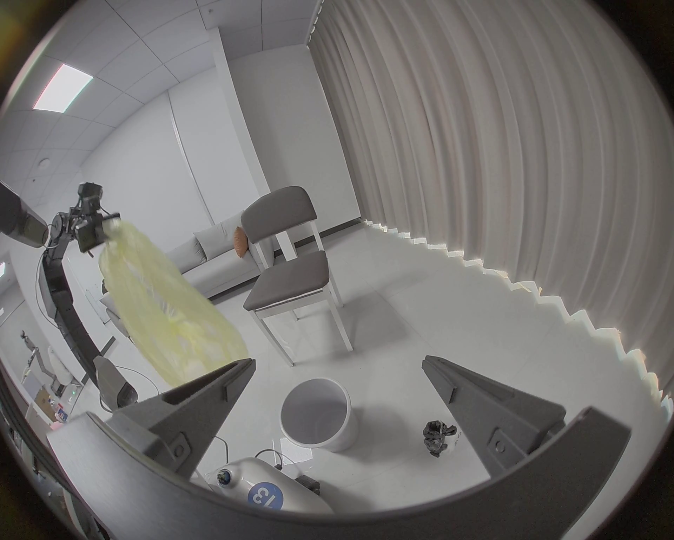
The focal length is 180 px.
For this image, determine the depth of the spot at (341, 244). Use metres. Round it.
2.23 metres
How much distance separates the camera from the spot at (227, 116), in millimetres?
1677 millimetres
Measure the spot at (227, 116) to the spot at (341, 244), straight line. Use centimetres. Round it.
227 centimetres
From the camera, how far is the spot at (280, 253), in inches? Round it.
104 inches
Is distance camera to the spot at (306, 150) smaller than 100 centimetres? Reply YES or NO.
NO
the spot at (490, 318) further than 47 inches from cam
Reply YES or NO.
NO
